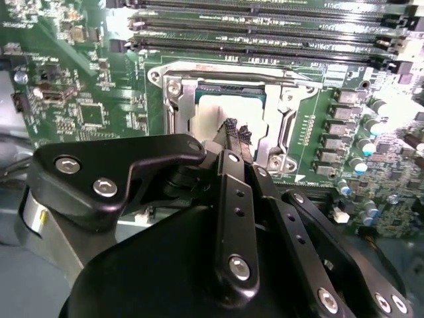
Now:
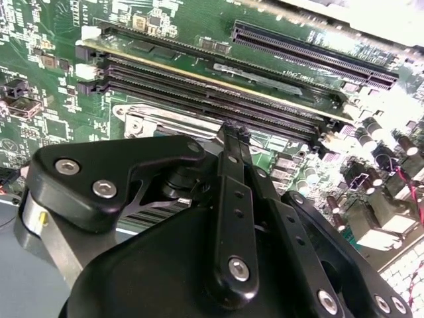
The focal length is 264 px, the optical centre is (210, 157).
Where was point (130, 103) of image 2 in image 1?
[165, 64]
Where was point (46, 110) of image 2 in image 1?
[80, 94]
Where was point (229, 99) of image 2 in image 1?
[274, 29]
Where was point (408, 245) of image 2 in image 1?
out of view
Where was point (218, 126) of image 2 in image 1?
[264, 69]
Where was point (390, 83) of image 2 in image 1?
out of view
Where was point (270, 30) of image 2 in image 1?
out of view
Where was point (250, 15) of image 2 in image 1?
out of view
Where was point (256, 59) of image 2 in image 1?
out of view
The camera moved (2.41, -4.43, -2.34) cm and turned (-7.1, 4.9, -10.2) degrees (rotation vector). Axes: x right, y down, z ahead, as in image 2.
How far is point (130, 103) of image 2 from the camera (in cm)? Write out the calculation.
Match in image 1: (165, 64)
Lens distortion: small
Corrected for the turn = (165, 64) rotated by (7.1, -4.9, 10.2) degrees = (160, 14)
Disparity in y = 14 - 103 = -89 px
Pixels from centre = 14 - 157 = -143 px
Depth = (focal length × move down - pixels from centre × move ahead) / disparity = (264 × (-4.43) - (-143) × (-2.34)) / (-89) = (-1169.52 - 334.62) / (-89) = -1504.14 / (-89) = 16.9 cm
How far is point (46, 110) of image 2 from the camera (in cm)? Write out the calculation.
Match in image 1: (80, 94)
Lens distortion: small
Corrected for the turn = (80, 94) rotated by (7.1, -4.9, 10.2) degrees = (62, 28)
Disparity in y = 28 - 110 = -82 px
Pixels from centre = 28 - 157 = -129 px
Depth = (focal length × move down - pixels from centre × move ahead) / disparity = (264 × (-4.43) - (-129) × (-2.34)) / (-82) = (-1169.52 - 301.86) / (-82) = -1471.38 / (-82) = 17.9 cm
